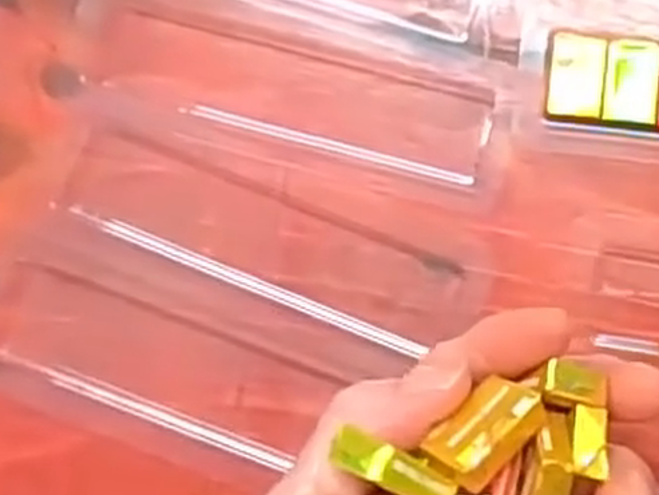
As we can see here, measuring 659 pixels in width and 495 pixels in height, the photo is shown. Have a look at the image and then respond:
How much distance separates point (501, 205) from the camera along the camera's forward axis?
0.300 metres

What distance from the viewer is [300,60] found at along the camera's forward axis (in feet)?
1.056

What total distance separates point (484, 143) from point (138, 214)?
108mm

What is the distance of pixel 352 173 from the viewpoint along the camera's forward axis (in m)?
0.314

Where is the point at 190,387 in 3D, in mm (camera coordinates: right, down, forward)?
(-38, 41, 322)

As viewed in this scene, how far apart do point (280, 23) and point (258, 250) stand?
7.3cm

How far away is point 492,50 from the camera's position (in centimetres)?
30.5

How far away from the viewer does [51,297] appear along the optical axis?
0.333 meters

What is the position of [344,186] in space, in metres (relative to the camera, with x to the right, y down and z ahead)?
(0.006, -0.019, 0.314)

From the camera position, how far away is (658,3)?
29.4 cm

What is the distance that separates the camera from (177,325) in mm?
326

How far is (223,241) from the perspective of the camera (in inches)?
12.71

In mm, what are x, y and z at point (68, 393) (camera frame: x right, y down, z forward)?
(-73, 42, 329)

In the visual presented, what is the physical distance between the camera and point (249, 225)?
0.321m
